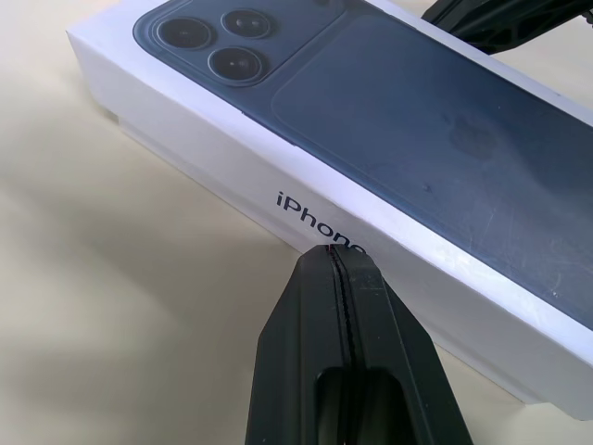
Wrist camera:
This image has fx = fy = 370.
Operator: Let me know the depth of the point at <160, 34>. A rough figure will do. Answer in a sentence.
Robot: From the lens, the point at <160, 34> is about 10 cm away.
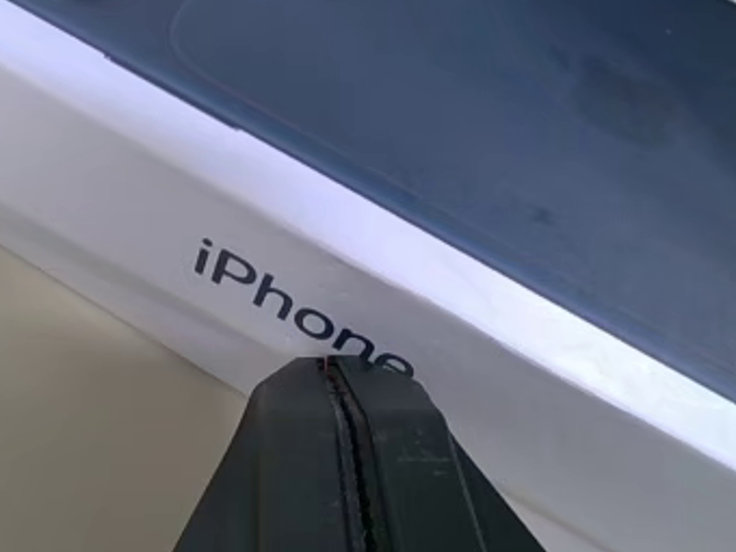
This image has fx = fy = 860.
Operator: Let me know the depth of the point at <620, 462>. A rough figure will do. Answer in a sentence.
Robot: From the lens, the point at <620, 462> is about 9 cm away.
